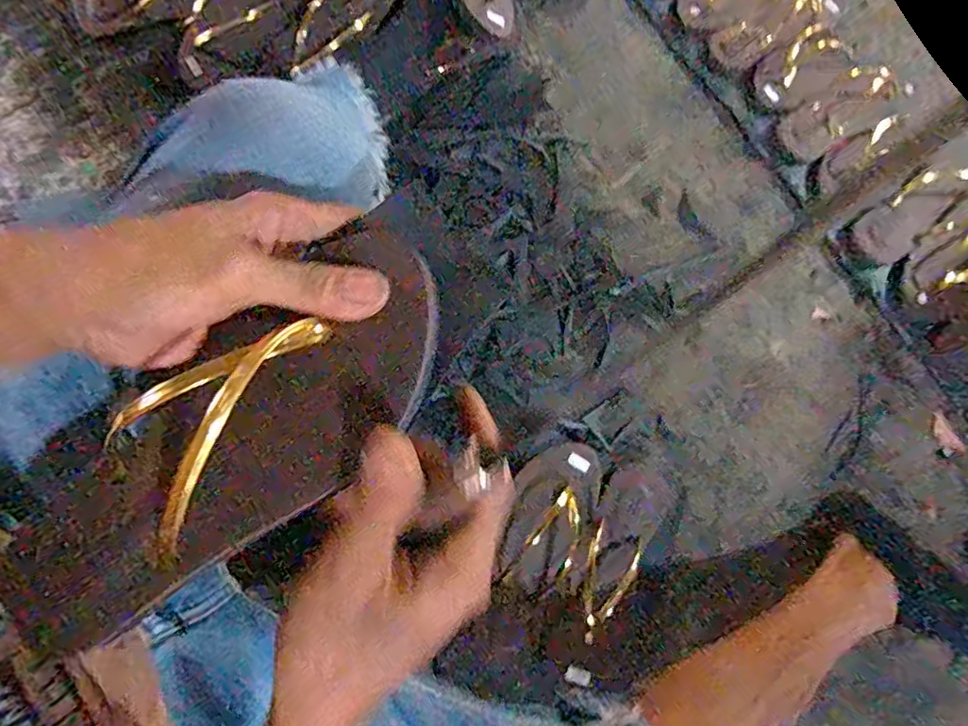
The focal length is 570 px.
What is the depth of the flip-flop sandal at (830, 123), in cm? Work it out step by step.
Edges: (780, 137), (897, 87)
Real size ~ 18.0 cm
Size in the image = sqrt((897 - 780)**2 + (137 - 87)**2) = 127 px
Distance from the camera = focal length * real size / size in the image = 570 * 18.0 / 127 = 80.8 cm
